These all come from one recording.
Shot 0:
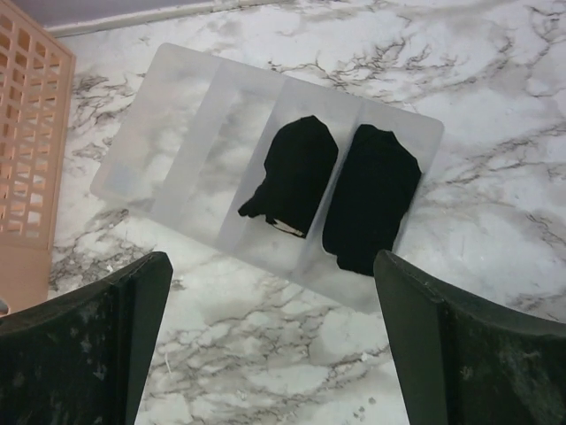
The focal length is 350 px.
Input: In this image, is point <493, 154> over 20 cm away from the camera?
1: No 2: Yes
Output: 2
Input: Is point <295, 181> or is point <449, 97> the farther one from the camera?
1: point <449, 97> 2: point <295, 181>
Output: 1
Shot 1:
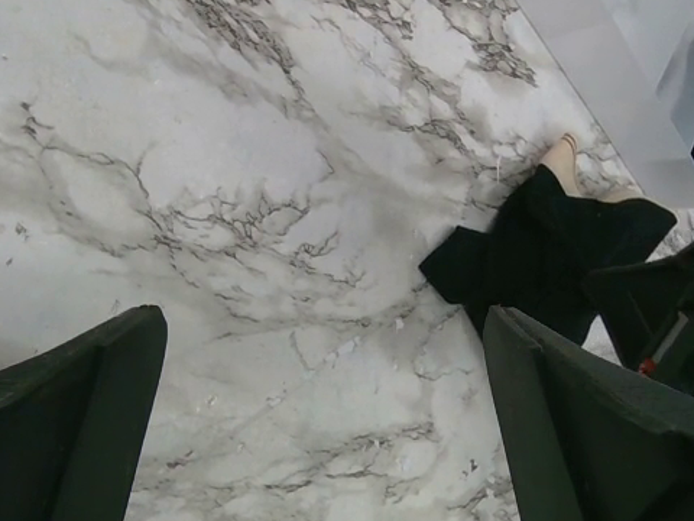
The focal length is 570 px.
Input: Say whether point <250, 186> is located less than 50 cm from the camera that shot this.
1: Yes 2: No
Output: 1
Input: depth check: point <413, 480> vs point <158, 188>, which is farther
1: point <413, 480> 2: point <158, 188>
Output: 1
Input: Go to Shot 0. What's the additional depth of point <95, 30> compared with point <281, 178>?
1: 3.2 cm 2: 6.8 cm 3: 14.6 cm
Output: 3
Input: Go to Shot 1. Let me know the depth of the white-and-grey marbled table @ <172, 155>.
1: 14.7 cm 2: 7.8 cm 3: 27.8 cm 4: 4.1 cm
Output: 3
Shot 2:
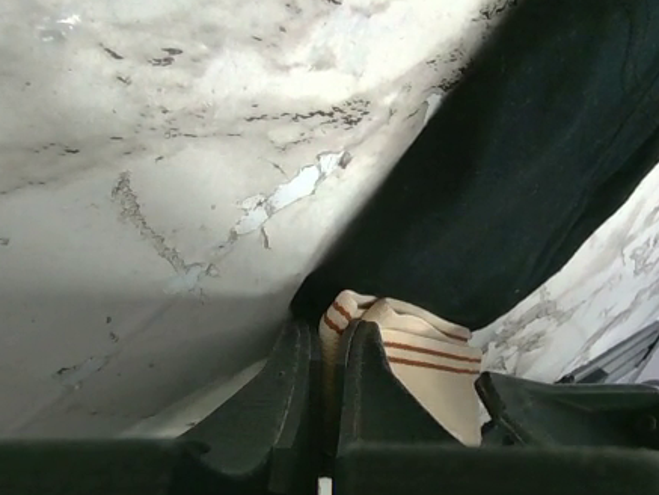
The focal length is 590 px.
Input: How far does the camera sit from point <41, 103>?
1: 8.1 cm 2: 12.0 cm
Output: 1
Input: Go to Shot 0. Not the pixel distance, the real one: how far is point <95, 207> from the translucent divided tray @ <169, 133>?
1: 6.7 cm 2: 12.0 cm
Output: 2
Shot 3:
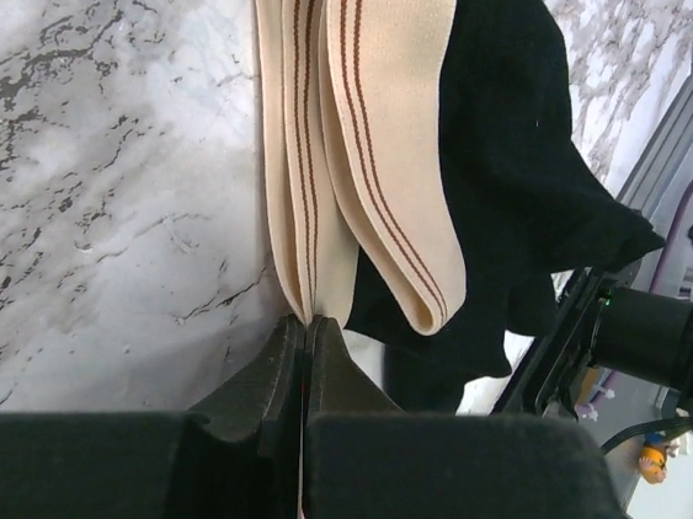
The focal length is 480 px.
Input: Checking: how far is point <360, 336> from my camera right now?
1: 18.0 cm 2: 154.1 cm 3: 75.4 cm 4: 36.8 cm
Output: 1
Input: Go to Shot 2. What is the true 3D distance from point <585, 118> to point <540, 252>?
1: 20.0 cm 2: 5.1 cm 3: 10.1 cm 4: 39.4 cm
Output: 2
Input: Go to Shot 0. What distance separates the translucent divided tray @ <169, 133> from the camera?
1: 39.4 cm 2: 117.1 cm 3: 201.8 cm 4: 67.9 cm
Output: 1
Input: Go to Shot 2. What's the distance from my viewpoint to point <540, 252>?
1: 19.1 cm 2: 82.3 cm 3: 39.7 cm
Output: 1
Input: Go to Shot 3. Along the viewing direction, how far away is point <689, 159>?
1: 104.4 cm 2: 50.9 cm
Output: 2
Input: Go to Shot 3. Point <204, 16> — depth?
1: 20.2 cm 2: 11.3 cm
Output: 2
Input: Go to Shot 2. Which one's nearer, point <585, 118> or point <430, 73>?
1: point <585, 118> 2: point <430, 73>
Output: 2
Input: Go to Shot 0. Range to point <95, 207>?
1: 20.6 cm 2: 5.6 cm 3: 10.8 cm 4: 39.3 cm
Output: 4
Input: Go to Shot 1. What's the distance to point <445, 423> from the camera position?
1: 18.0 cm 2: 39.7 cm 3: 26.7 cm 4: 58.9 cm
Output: 2
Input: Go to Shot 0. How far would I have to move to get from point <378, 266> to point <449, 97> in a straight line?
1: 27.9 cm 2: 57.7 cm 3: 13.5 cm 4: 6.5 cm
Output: 1
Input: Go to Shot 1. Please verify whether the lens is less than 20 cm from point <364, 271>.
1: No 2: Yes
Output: 1
